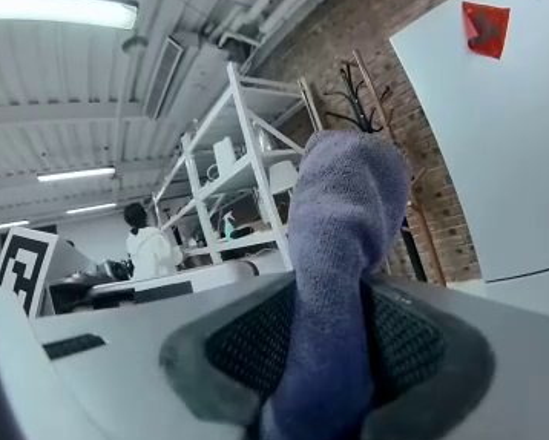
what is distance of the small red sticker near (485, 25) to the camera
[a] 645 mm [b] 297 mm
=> b
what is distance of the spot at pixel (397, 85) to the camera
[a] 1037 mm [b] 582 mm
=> a
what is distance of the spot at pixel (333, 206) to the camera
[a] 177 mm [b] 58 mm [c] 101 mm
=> c
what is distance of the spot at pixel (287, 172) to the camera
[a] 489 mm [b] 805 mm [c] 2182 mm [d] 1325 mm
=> d
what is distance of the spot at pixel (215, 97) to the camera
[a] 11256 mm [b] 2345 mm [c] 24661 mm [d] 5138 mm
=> b
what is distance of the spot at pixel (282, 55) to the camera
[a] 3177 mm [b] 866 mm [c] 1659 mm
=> c
